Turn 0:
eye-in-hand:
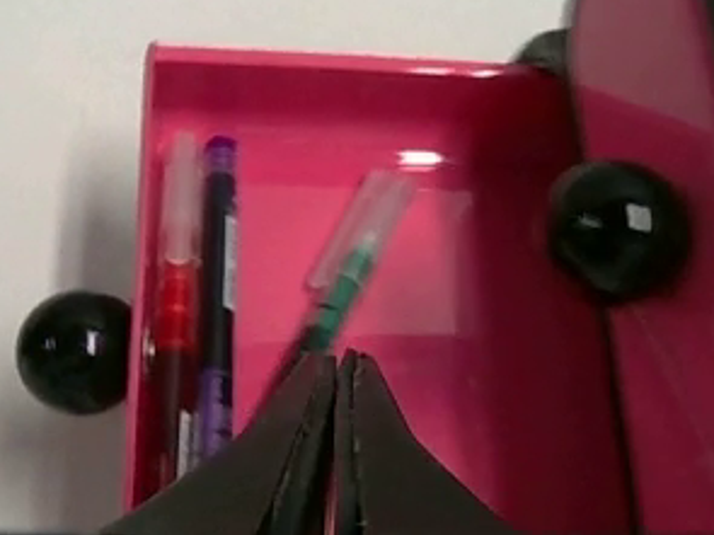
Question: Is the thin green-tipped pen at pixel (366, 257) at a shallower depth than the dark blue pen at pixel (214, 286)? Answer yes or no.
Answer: No

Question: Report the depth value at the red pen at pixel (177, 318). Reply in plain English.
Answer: Maybe 221 millimeters.

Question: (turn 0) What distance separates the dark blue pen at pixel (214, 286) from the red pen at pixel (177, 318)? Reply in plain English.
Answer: roughly 13 millimeters

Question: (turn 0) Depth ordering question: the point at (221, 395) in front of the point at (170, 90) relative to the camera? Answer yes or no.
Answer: Yes

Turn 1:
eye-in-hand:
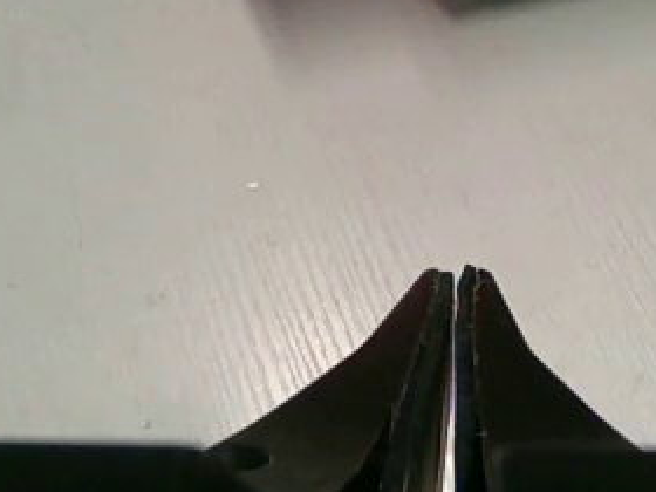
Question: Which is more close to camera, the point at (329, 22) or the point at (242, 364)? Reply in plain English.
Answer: The point at (242, 364) is nearer the lens.

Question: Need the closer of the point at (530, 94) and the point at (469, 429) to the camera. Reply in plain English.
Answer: the point at (469, 429)

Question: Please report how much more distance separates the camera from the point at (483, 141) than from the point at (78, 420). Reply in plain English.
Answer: It's 52 millimeters deeper.

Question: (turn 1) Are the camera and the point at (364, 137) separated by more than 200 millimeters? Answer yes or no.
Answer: Yes

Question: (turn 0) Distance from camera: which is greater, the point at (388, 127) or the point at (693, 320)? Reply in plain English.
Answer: The point at (388, 127), it's more distant.

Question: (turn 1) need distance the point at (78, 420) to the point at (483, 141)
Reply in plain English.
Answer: Around 175 millimeters.

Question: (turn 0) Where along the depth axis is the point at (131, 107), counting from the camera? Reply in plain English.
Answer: About 359 millimeters from the camera.

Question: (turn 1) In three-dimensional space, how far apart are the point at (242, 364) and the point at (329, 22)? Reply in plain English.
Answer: About 145 millimeters apart.

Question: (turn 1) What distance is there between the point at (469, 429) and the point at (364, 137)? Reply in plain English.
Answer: The distance is about 275 millimeters.

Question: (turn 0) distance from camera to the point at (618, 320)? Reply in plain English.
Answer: It's 211 millimeters away.

